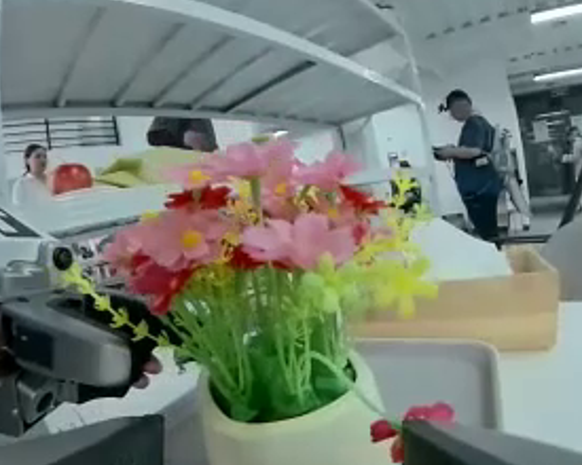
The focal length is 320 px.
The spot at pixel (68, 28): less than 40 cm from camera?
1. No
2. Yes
1.

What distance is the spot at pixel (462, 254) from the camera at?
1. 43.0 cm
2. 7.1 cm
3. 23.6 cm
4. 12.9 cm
1.

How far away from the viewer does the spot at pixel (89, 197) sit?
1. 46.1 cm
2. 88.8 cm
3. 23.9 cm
1.

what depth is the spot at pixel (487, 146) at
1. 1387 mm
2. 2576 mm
2.

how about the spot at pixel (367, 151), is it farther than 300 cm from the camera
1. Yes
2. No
2.

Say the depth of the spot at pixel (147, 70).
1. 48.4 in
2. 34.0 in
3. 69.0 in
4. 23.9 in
2.

